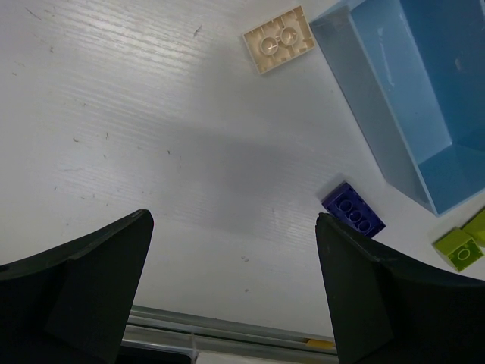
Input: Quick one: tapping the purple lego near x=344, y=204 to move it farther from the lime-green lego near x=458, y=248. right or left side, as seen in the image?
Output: right
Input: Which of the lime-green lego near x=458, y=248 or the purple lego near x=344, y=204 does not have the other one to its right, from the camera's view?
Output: the lime-green lego
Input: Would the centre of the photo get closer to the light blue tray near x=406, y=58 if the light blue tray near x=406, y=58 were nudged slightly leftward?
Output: yes
